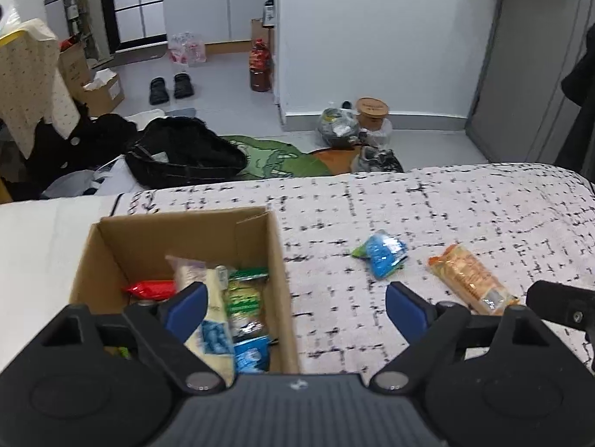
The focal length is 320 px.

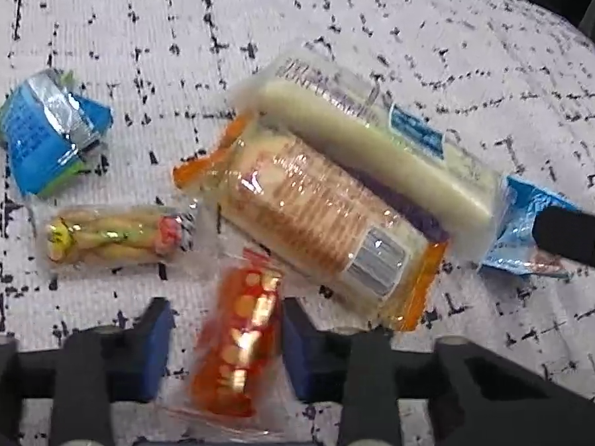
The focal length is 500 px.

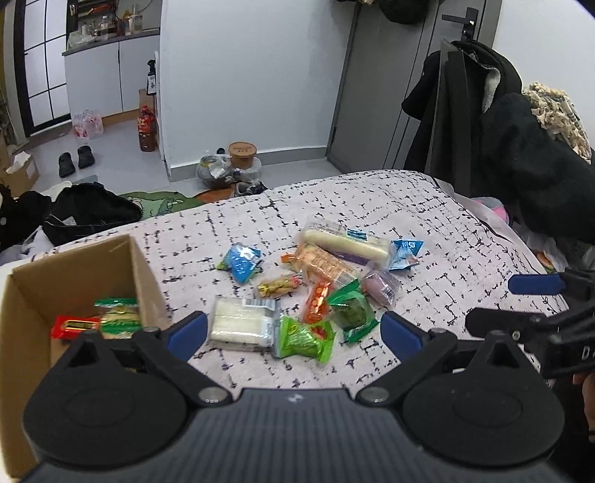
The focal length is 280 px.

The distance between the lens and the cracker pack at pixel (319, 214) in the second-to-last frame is 17.6 cm.
